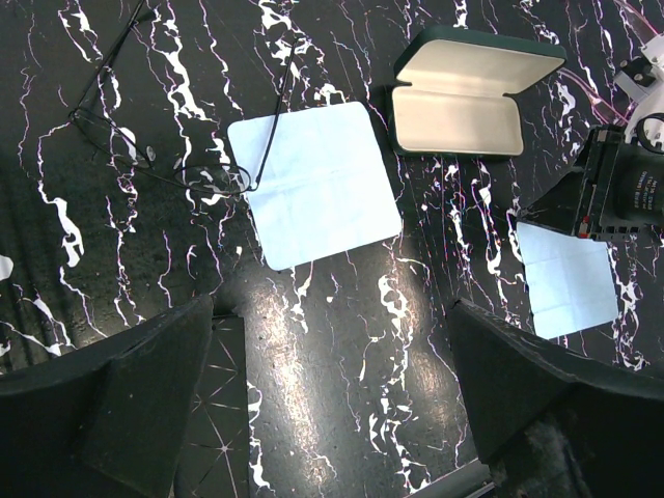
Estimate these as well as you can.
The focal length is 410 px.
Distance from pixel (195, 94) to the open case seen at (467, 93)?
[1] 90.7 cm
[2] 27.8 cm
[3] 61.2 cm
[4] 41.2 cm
2

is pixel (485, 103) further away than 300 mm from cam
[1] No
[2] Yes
2

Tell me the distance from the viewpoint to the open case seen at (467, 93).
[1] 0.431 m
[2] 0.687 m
1

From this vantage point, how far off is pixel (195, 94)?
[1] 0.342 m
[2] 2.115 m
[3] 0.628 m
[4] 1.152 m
1

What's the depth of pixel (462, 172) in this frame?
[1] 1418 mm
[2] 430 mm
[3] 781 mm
2

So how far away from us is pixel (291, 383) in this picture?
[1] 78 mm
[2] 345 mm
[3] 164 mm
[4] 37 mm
2

